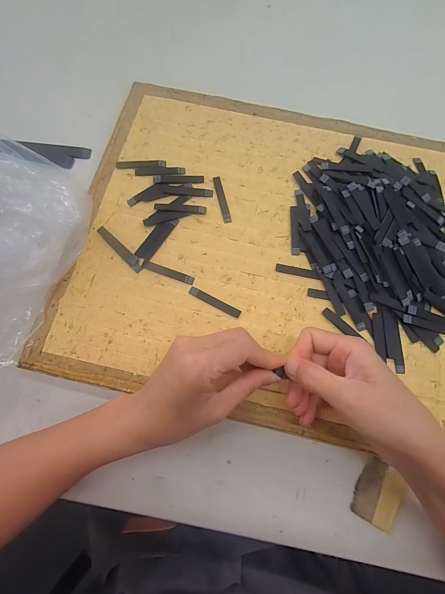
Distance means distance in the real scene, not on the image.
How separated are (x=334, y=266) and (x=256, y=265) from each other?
85 millimetres

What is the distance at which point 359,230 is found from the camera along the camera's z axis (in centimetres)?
30.2

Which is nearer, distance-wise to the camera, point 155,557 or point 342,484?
point 342,484

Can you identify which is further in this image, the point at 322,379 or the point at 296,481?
the point at 296,481

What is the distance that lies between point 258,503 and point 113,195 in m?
0.365

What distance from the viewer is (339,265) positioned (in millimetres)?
303

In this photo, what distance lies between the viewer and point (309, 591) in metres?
0.289

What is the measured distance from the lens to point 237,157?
34.4cm

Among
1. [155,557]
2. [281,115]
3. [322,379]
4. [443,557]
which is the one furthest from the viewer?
[281,115]

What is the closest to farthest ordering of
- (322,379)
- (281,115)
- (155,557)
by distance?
(322,379) → (155,557) → (281,115)

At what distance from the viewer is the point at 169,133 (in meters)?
0.354

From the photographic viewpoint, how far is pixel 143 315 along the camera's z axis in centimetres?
29.4

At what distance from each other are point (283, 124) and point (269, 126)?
0.020m

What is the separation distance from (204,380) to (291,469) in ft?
0.514

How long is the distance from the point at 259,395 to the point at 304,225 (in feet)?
0.637

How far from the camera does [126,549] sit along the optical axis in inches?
12.36

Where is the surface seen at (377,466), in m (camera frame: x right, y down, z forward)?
(0.152, 0.165, 0.268)

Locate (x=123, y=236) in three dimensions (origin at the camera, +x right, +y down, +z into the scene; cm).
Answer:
(-11.4, -6.9, 31.4)

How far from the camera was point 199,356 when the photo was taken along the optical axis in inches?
7.88

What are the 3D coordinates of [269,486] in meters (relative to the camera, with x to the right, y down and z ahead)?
(0.046, 0.184, 0.267)

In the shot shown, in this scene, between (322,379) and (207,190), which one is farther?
(207,190)

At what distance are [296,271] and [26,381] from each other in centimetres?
30.9

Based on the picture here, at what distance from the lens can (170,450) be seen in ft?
0.902
